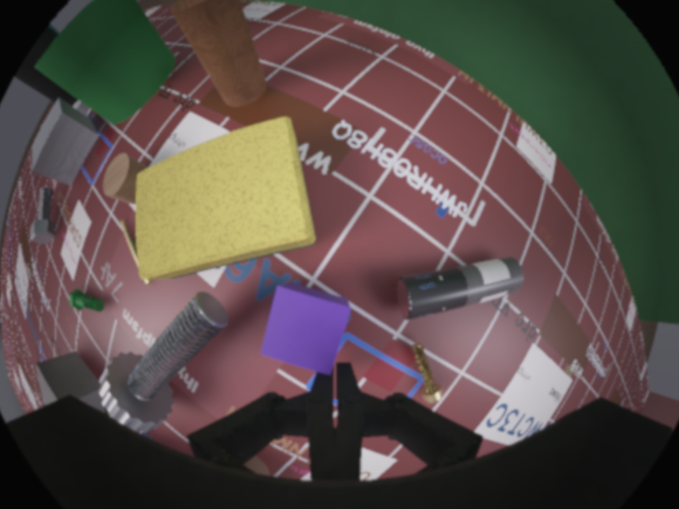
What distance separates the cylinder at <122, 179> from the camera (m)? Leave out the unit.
0.092

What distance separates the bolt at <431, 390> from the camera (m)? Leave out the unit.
0.105

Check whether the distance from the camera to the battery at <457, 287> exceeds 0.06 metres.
yes

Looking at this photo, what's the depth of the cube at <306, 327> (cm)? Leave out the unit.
8.5

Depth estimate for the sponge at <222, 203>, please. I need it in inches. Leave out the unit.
3.4

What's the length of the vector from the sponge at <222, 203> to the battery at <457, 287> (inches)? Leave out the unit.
4.3

